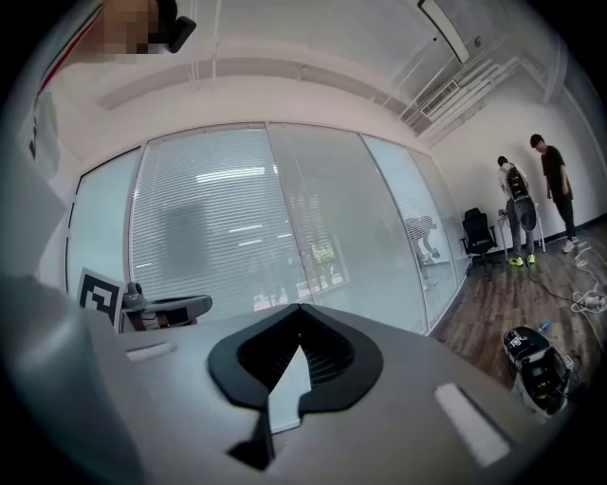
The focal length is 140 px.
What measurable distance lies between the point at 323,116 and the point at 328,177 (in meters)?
0.753

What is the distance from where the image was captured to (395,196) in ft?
3.699

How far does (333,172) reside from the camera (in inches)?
38.34

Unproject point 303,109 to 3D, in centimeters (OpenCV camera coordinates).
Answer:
(0.1, -121.2, 107.1)

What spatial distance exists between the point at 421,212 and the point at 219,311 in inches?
72.49

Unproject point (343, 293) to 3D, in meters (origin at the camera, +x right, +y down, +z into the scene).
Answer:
(0.233, 0.319, 0.789)

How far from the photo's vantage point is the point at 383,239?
0.971 metres

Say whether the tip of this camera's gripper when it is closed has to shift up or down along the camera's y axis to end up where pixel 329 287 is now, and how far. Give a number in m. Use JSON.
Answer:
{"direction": "down", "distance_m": 0.221}

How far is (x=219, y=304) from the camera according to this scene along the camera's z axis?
0.596 m

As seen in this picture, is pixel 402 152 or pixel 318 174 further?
pixel 402 152

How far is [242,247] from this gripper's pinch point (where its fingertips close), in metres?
0.660

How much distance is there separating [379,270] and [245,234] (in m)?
0.877

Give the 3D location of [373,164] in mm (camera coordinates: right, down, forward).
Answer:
(629, -676, 1142)

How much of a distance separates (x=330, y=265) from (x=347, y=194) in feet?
1.693

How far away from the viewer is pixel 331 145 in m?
1.042

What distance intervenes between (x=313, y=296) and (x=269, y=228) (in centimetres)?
43.1

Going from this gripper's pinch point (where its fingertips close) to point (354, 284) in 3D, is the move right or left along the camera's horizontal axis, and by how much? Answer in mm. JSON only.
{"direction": "right", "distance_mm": 312}

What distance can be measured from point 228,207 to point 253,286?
437 mm

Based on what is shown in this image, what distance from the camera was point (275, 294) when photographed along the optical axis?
0.686m

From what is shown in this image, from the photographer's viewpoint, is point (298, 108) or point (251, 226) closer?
point (251, 226)

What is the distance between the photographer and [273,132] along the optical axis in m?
0.916

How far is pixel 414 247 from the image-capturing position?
1.066 metres

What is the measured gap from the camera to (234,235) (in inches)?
27.30

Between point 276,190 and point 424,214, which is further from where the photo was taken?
point 424,214

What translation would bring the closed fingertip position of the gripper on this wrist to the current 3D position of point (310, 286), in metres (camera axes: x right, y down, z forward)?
(0.043, 0.204, 0.638)
